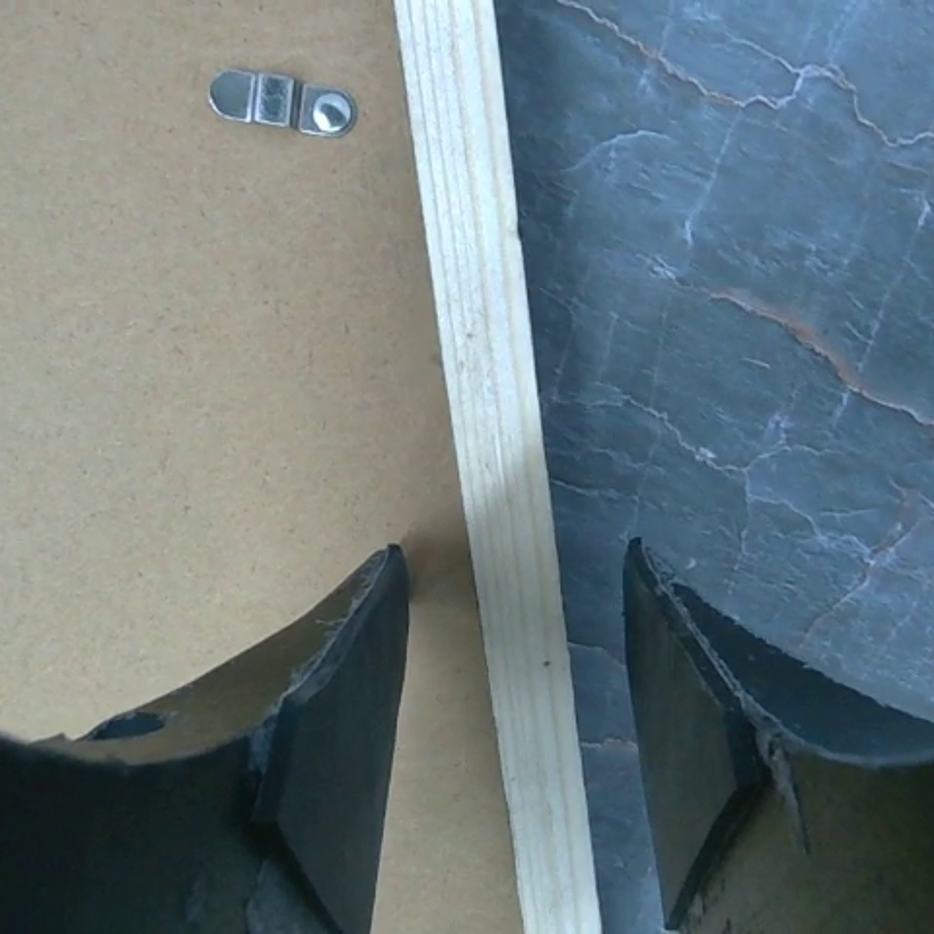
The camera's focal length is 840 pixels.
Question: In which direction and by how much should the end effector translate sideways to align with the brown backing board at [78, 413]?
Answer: 7.6 cm to the left

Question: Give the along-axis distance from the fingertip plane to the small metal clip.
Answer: 5.2 cm

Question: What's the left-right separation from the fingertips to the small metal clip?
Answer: 4.1 cm to the left

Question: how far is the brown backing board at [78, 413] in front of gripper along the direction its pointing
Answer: 1.8 cm

